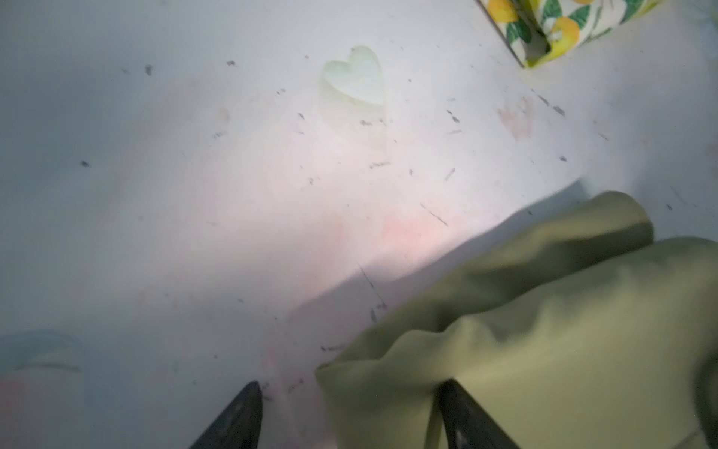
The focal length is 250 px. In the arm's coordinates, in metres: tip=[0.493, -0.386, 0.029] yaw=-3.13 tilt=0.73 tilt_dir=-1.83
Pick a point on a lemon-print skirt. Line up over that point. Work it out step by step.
Lemon-print skirt: at (563, 27)
Spot straight below the gripper: (340, 378)
Offset right in the picture ~ 0.130 m
Offset up in the picture ~ 0.180 m
Picture right, in the arm's axes = (cos(yaw), sin(yaw)) = (cos(-3.13), sin(-3.13)) = (-1.000, -0.012)
Picture up, in the arm's axes = (-sin(yaw), cos(yaw)) = (0.012, -1.000)
Move = offset right * picture right + offset up * picture up = 0.130 * (-1.000, -0.012) + 0.180 * (0.012, -1.000) = (-0.128, -0.182) m
Goal = tip + move = (0.493, -0.386) + (-0.128, -0.182) = (0.365, -0.568) m
Length of the move = sqrt((-0.128)**2 + (-0.182)**2) = 0.223 m
Lined up before the move (within 0.02 m)? 0.223 >= 0.02, so no
